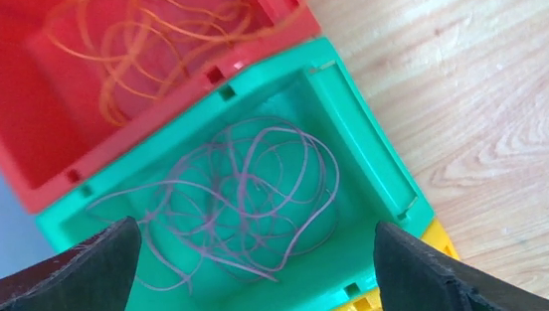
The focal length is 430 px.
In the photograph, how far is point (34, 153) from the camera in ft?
0.763

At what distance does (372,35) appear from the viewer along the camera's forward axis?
270 mm

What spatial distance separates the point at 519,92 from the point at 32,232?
0.343 meters

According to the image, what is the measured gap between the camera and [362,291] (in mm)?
207

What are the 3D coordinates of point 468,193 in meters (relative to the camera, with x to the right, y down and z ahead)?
(0.123, 0.024, 0.275)

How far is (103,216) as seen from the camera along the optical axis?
0.838 ft

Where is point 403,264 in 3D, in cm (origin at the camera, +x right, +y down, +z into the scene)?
(3.6, 3.1, 12.0)

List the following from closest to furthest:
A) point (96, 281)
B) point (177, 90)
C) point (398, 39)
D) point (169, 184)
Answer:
point (96, 281), point (177, 90), point (398, 39), point (169, 184)

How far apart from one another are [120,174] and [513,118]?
23.1cm

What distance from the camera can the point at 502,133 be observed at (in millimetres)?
269

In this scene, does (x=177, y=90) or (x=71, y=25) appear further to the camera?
(x=71, y=25)

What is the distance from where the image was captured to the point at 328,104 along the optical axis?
0.233m

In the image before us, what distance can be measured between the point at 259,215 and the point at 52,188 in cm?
12.7

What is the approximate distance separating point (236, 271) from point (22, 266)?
14.8cm

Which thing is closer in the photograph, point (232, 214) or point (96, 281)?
point (96, 281)

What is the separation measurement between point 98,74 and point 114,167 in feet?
0.335

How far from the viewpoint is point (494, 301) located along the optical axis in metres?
0.082

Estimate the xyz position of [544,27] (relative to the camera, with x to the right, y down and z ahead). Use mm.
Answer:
(158, -75, 260)

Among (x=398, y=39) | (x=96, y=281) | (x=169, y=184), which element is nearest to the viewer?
(x=96, y=281)

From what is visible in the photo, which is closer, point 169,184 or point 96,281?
point 96,281

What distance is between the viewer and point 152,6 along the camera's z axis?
0.901 feet

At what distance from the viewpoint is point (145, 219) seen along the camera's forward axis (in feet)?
0.962

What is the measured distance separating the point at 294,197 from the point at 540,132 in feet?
0.508
